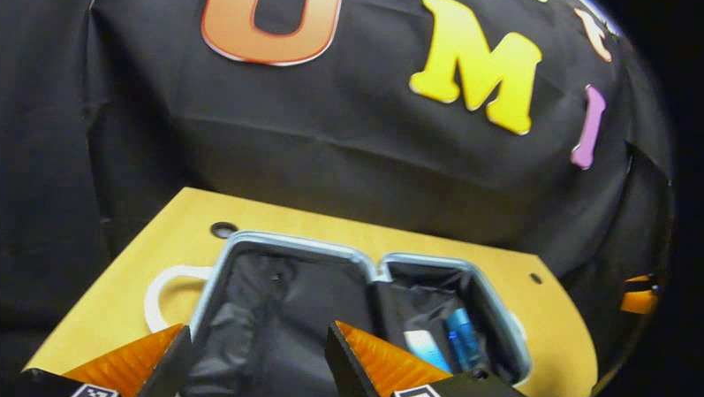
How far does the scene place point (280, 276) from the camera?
0.342 meters

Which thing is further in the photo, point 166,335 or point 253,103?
point 253,103

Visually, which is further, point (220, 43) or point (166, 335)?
point (220, 43)

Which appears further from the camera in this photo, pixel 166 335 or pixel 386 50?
pixel 386 50

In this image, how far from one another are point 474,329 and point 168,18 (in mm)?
876

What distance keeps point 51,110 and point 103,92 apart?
131mm

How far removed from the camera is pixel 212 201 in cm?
54.4

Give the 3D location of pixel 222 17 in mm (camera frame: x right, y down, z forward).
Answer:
(-217, -421, 413)

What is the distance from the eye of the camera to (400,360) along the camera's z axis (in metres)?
0.107

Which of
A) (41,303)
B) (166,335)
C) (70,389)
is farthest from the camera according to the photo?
(41,303)

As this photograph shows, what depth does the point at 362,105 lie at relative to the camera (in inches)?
21.21

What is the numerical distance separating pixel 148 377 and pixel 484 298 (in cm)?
50.3

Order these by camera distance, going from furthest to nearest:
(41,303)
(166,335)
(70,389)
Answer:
(41,303) > (166,335) > (70,389)

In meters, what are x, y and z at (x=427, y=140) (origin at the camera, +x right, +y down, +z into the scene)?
(0.169, -0.140, 0.587)

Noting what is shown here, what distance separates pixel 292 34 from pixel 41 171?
0.619 metres

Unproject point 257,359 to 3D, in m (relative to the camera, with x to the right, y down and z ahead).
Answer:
(-0.080, 0.177, 0.221)

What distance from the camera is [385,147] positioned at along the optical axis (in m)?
0.583

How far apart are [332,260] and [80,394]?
37.1 centimetres

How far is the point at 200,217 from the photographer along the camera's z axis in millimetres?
476

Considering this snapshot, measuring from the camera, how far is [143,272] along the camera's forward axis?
30.0cm

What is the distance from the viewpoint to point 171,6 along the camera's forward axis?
367 millimetres

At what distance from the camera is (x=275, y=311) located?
0.287 metres

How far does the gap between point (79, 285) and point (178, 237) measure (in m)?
0.432
